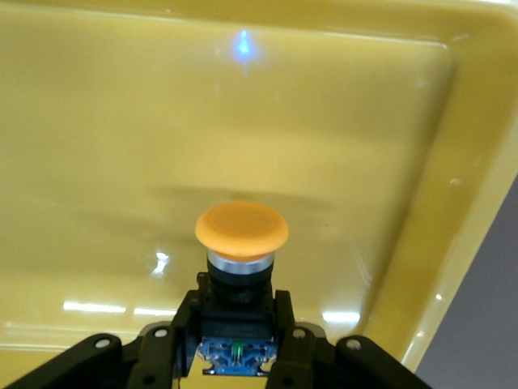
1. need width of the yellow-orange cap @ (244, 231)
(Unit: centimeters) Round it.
In reality, the yellow-orange cap @ (244, 231) is 4 cm wide.
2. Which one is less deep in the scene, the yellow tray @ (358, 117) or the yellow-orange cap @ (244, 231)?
For the yellow tray @ (358, 117) versus the yellow-orange cap @ (244, 231), closer to the camera is the yellow-orange cap.
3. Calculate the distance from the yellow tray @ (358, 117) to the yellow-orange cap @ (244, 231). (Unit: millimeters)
The actual distance between the yellow tray @ (358, 117) and the yellow-orange cap @ (244, 231) is close to 76 mm.
